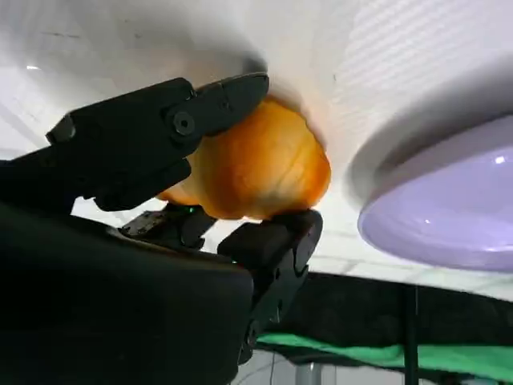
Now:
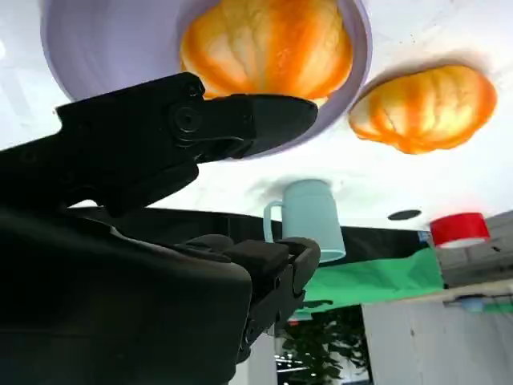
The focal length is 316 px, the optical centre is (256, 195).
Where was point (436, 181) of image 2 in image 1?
out of view
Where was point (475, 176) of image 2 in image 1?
out of view
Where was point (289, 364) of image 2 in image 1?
out of view
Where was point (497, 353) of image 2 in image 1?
out of view
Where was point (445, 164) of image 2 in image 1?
out of view
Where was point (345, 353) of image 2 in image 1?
out of view
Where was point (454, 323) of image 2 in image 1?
out of view
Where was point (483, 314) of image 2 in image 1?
out of view
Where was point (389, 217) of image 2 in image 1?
out of view
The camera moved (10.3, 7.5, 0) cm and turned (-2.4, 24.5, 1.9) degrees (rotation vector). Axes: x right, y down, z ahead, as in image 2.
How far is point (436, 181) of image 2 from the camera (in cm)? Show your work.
Same point in image 1: out of view, so can't triangulate
Depth by eye ≈ 44.1 cm
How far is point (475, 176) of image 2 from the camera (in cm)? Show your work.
Same point in image 1: out of view, so can't triangulate
Depth by eye ≈ 42.7 cm
